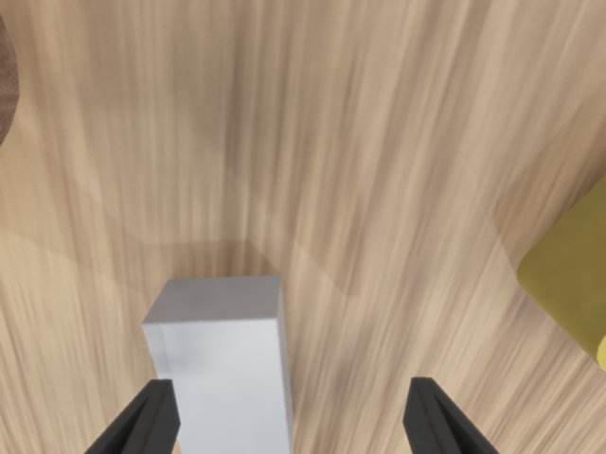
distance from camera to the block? around 10.5 cm
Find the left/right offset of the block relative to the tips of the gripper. 2.1 cm left
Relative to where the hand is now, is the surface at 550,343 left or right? right
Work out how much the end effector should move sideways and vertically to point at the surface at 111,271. 6.2 cm left, then 2.1 cm up
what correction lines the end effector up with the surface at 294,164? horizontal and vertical 0.1 cm right, then 5.8 cm up
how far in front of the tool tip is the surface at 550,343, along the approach around 3.3 cm
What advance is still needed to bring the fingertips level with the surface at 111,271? around 3.5 cm
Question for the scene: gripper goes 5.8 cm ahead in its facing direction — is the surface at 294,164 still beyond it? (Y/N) N
